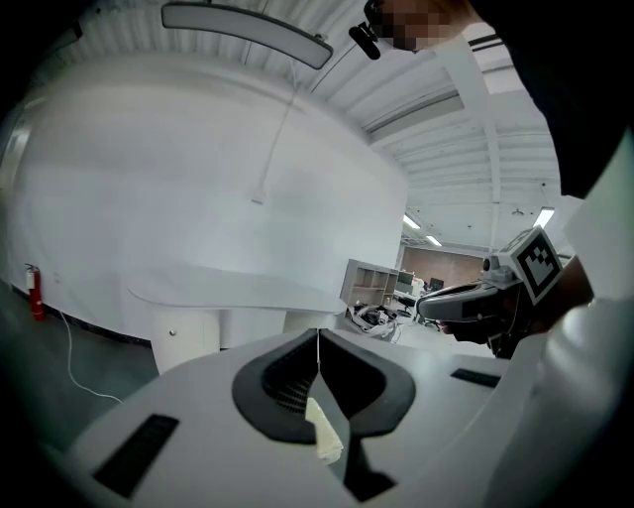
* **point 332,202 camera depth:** 1.21 m
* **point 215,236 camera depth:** 0.82 m
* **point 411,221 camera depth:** 2.36 m
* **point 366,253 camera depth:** 1.49 m
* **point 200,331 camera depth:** 0.51 m
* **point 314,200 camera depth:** 1.12 m
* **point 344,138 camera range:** 1.18 m
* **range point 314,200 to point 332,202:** 0.17 m
